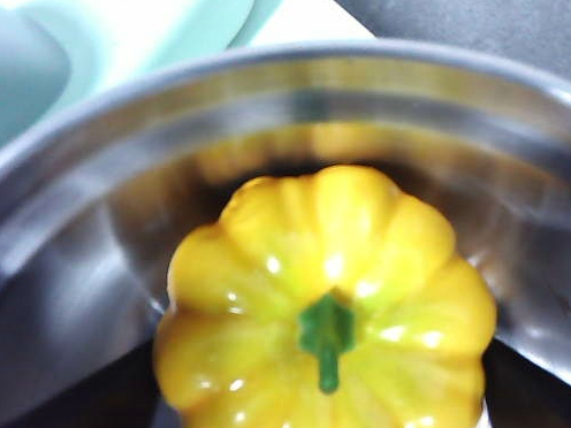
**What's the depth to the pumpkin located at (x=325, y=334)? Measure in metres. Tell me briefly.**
From the viewpoint of this photo, the pumpkin located at (x=325, y=334) is 0.096 metres away.

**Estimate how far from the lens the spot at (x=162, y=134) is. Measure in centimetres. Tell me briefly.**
The camera is separated from the spot at (x=162, y=134) by 9.7 centimetres.

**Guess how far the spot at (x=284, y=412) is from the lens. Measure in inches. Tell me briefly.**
The z-distance from the camera to the spot at (x=284, y=412) is 3.9 inches.

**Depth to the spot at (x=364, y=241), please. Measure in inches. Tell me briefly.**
The distance from the camera to the spot at (x=364, y=241) is 4.1 inches.

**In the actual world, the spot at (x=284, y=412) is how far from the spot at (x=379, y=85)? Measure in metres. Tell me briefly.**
The distance separating the spot at (x=284, y=412) and the spot at (x=379, y=85) is roughly 0.064 metres.

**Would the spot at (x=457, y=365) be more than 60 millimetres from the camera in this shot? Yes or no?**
yes

